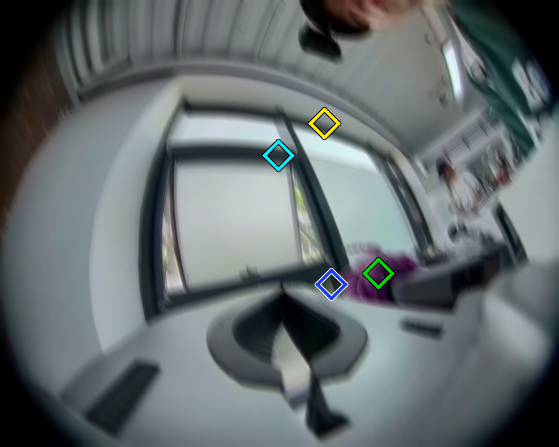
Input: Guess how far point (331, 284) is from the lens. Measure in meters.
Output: 0.733 meters
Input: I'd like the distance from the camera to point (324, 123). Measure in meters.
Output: 1.398 meters
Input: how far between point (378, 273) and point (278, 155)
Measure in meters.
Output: 0.892 meters
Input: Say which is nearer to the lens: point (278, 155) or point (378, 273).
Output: point (378, 273)
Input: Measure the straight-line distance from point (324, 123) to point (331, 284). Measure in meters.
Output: 1.782 meters
